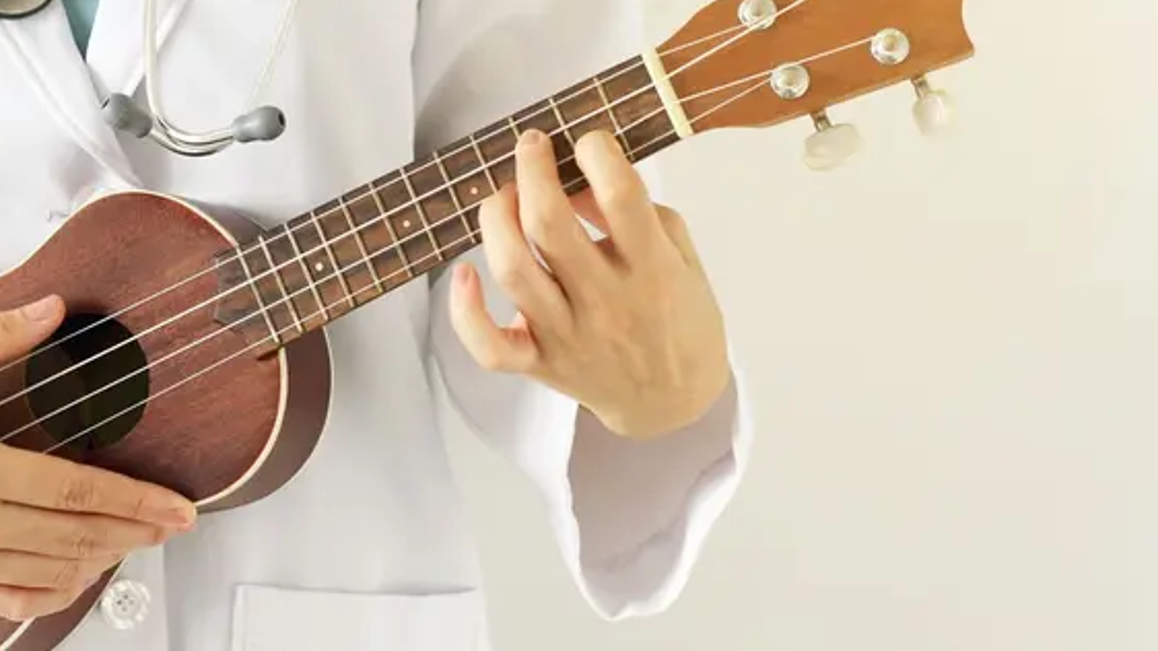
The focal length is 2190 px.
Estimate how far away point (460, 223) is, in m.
0.86
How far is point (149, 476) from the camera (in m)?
0.89
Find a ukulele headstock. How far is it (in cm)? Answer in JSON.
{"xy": [825, 31], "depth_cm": 83.4}
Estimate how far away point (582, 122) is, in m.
0.85
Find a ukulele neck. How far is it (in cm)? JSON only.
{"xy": [421, 209], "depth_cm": 86.2}
